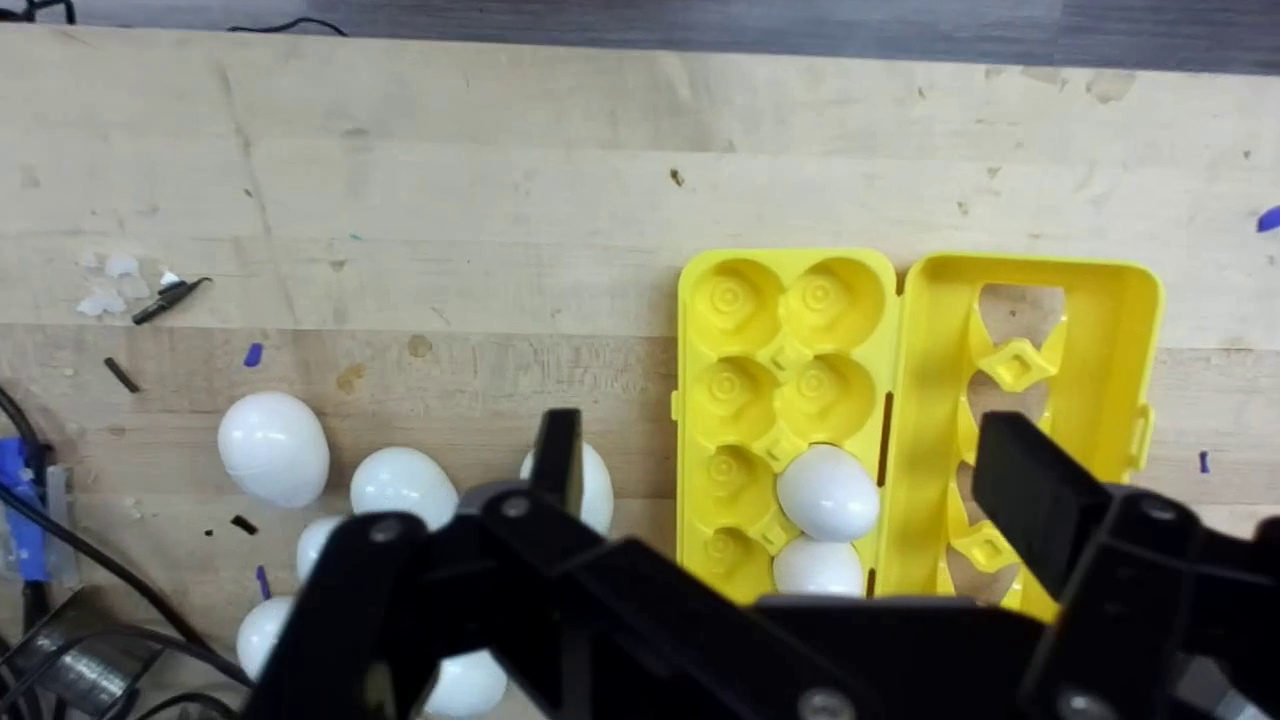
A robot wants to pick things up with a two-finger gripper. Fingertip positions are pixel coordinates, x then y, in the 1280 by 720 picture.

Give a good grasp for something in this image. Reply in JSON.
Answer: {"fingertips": [[257, 360], [316, 517]]}

